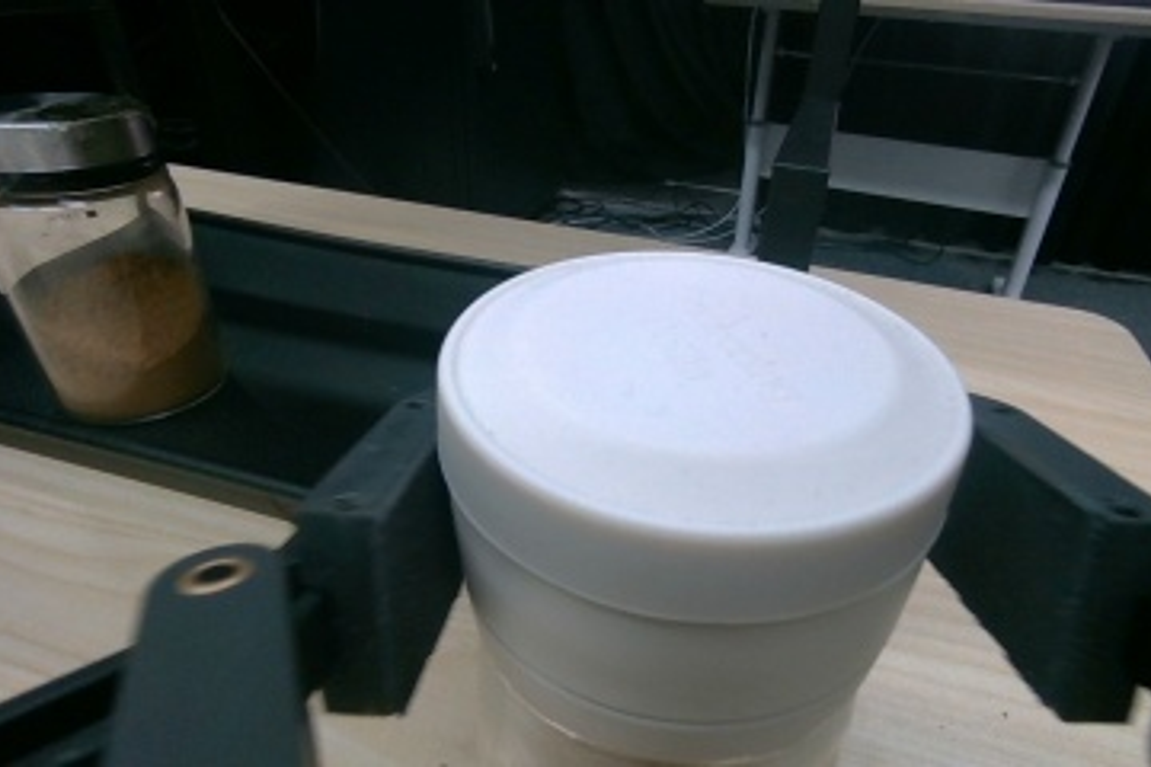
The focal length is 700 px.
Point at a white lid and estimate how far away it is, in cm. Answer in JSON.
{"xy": [698, 397], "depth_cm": 7.4}
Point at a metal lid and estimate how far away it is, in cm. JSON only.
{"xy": [59, 142], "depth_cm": 22.3}
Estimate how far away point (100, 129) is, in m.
0.229
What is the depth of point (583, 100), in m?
2.322
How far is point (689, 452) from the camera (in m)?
0.067
